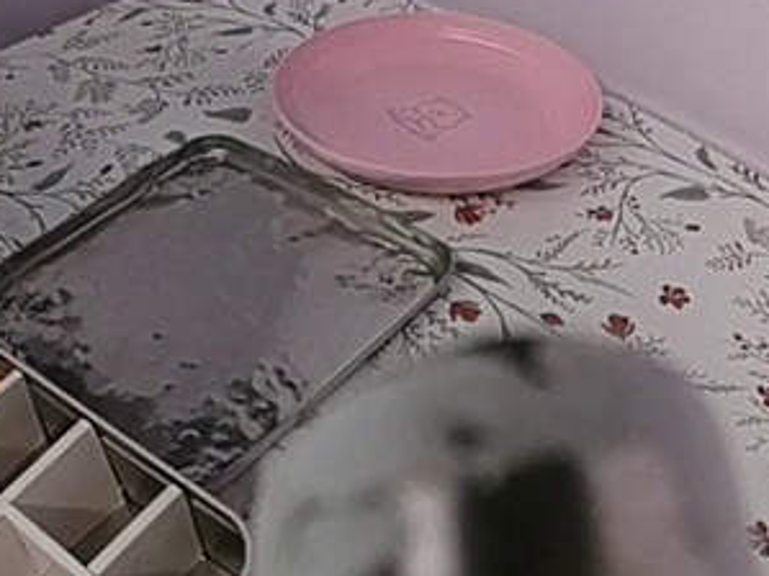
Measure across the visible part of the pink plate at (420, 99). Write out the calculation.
Actual size ≈ 19.4 cm
Opposite edges: (273, 102), (600, 102)
Apparent size = 600 − 273 = 327 px
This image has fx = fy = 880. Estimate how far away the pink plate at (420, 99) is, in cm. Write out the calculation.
Distance = focal length × actual size / apparent size = 880 × 19.4 / 327 = 52.2 cm
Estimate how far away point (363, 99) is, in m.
0.52
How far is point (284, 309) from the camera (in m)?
0.40
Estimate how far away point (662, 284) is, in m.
0.44
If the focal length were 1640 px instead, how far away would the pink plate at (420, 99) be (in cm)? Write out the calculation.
Distance = focal length × actual size / apparent size = 1640 × 19.4 / 327 = 97.3 cm
